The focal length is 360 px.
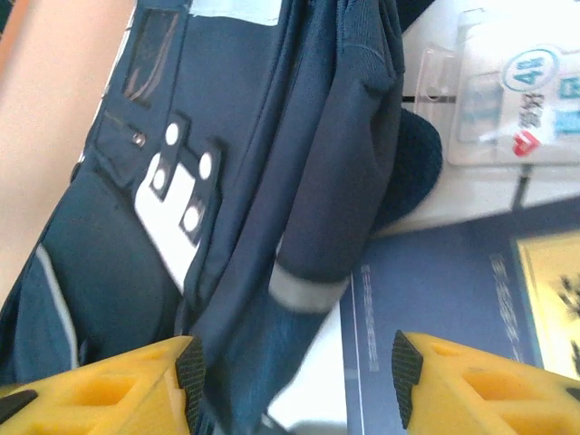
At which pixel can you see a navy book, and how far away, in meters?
(435, 308), 0.159 meters

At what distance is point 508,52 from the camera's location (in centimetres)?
17.3

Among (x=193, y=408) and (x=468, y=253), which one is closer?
(x=193, y=408)

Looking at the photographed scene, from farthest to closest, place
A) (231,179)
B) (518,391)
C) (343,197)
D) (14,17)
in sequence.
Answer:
(14,17), (231,179), (343,197), (518,391)

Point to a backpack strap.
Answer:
[313,208]

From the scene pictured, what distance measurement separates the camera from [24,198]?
0.479 metres

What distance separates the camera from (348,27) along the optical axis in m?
0.134

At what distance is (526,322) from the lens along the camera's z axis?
0.137m

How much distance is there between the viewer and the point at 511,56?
172 mm

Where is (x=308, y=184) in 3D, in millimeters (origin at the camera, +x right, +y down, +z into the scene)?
(7, -14, 138)

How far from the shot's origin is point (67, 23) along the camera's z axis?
479mm

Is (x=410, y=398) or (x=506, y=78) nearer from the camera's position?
(x=410, y=398)

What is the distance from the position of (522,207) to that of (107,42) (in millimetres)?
567

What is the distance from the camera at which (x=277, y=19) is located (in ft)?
0.543

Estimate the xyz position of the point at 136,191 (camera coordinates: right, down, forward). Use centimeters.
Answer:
(-11.7, -2.3, 27.1)

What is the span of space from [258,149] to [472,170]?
103 millimetres

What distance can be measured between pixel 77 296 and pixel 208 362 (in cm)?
17.3

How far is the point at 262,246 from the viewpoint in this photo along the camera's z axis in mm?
161

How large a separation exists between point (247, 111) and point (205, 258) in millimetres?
80

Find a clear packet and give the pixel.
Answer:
(507,100)
